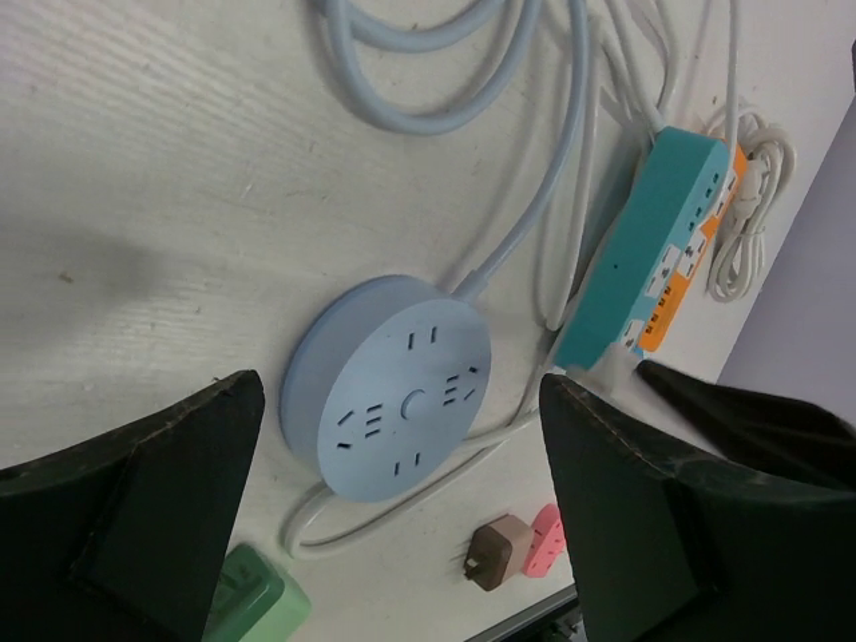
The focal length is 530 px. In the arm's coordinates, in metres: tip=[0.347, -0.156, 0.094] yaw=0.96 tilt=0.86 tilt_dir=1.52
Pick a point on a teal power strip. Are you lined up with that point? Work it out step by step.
Teal power strip: at (682, 177)
Going straight down, the gripper lands at: (267, 306)
Offset right in the image ≈ 0.231 m
Offset up in the image ≈ 0.024 m
Image right, in the arm's axes = (cos(yaw), sin(yaw)) = (cos(0.96), sin(0.96)) = (0.574, 0.819)
Image up, in the arm's axes = (-sin(yaw), cos(yaw)) = (-0.819, 0.574)
Move = offset right × image right + offset up × image up = 0.231 × (0.574, 0.819) + 0.024 × (-0.819, 0.574) = (0.113, 0.203) m
Goal = tip + move = (0.347, -0.156) + (0.113, 0.203) = (0.460, 0.047) m
Distance to move = √(0.113² + 0.203²) = 0.232 m
Lined up (within 0.02 m)? 0.232 ≥ 0.02, so no
